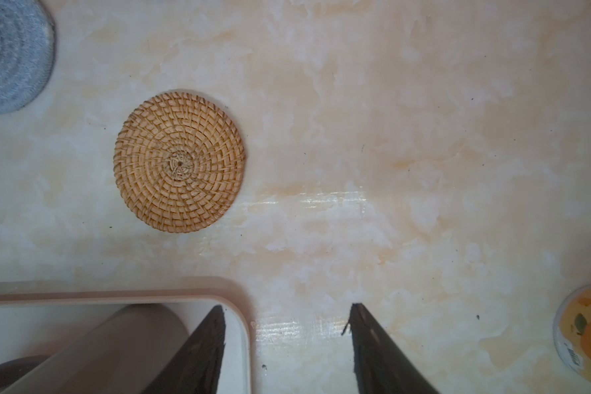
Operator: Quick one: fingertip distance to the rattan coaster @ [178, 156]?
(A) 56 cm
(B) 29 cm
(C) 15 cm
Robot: C
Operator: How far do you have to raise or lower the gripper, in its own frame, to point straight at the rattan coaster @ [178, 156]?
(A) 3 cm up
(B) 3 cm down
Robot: A
